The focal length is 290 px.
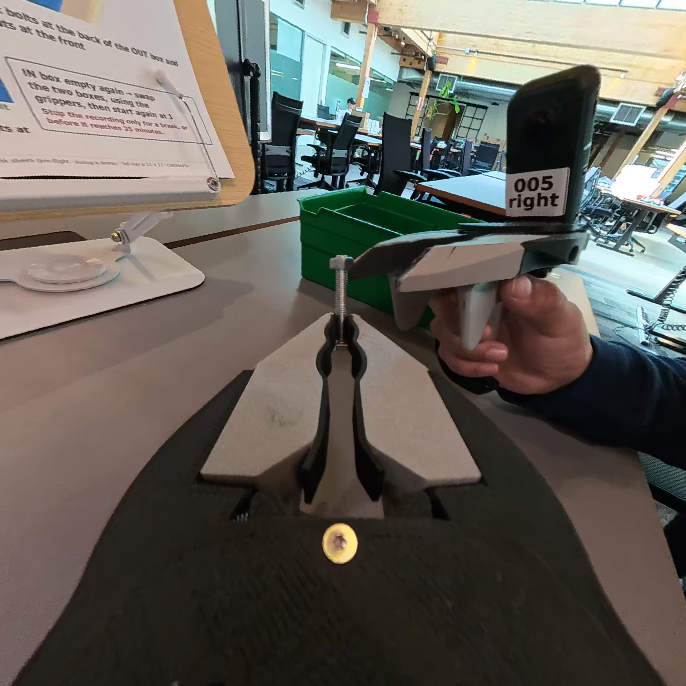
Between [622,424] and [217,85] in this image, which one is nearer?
[622,424]

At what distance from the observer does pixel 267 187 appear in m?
3.393

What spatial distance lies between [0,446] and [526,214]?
37.4 centimetres

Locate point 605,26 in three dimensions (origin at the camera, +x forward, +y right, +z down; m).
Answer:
(4.569, 4.171, -5.022)

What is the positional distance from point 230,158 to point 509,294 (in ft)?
0.991

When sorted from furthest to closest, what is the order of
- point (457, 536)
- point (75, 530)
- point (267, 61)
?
1. point (267, 61)
2. point (75, 530)
3. point (457, 536)

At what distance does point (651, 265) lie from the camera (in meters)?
4.308

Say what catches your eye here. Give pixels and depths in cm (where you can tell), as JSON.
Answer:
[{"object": "small nut", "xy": [341, 346]}, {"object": "grey table", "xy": [111, 371], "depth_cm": 22.7}, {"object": "green bin", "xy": [334, 237], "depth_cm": 35.2}, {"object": "stand", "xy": [232, 107], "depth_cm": 30.2}]

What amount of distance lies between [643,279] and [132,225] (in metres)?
5.294

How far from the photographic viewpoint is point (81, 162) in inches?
8.00

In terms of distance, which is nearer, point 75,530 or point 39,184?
point 75,530

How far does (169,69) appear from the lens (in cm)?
25.2

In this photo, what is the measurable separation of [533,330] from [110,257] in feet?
1.468

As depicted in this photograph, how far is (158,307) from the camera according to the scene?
0.300 metres

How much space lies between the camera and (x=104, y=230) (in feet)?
1.356

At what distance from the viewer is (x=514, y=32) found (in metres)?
4.989

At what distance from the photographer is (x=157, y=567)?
0.047 m

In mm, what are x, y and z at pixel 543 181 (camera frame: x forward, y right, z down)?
(191, 133, -107)
